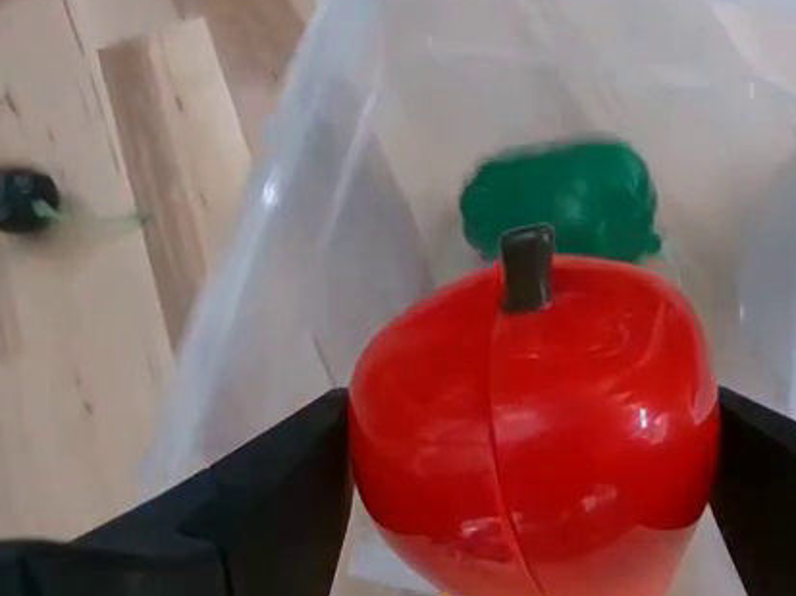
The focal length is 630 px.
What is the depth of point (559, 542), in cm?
7.9
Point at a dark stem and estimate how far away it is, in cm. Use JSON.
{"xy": [527, 270], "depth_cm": 8.5}
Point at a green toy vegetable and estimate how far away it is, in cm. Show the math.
Pixel: (559, 195)
Edges: (459, 200), (656, 200)
Size in the image = 656 − 459 = 197 px
True size ≈ 5.4 cm
Distance = focal length × true size / size in the image = 630 × 5.4 / 197 = 17.3 cm
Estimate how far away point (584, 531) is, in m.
0.079
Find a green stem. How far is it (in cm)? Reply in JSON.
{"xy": [18, 195], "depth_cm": 20.6}
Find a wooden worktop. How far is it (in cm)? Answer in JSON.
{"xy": [20, 384], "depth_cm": 20.0}
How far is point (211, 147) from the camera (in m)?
0.225
